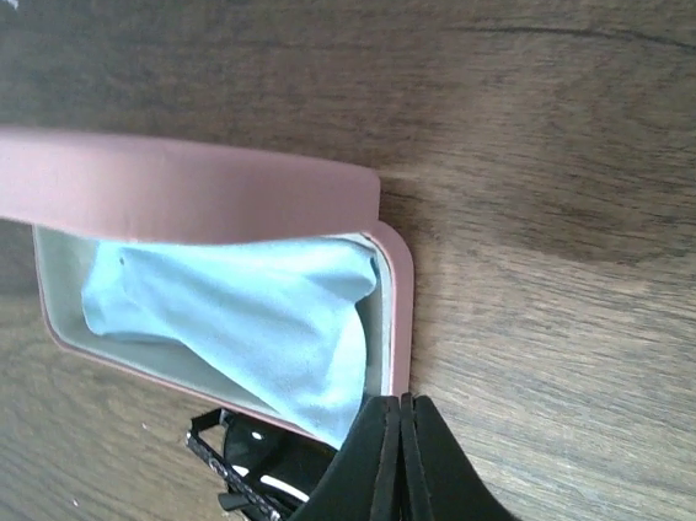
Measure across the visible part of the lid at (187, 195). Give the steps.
Real span ≈ 1.4 cm
Edge pixels: (184, 242), (191, 142)
Span in pixels = sqrt((191 - 184)^2 + (242 - 142)^2) = 100 px
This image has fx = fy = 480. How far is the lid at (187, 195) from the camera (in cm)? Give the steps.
Distance = focal length * real span / span in pixels = 480 * 1.4 / 100 = 6.7 cm
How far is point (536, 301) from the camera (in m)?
0.13
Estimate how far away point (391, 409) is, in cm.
8.5
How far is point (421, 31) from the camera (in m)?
0.12
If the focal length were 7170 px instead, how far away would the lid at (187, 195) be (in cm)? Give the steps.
Distance = focal length * real span / span in pixels = 7170 * 1.4 / 100 = 100.4 cm
